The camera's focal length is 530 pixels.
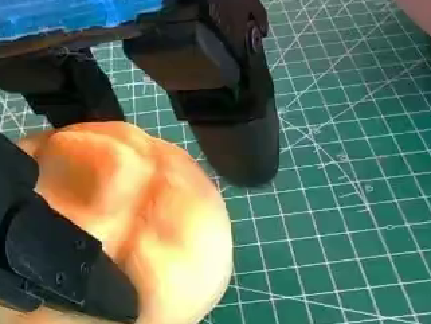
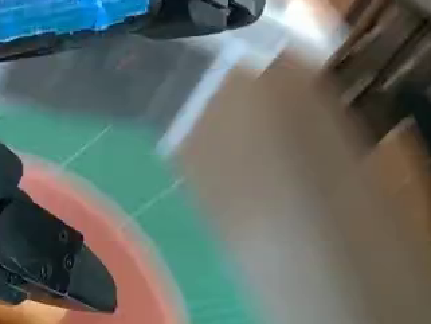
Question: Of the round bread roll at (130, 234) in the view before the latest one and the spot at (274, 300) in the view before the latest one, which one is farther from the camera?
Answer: spot at (274, 300) in the view before the latest one

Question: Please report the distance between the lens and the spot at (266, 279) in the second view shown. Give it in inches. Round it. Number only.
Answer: 72

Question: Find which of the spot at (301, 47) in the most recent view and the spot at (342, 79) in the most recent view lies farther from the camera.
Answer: spot at (342, 79) in the most recent view

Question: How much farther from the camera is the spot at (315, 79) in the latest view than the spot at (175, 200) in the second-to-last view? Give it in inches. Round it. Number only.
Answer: 140

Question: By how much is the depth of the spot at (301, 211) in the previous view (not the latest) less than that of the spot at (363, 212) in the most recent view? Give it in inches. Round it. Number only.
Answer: 95

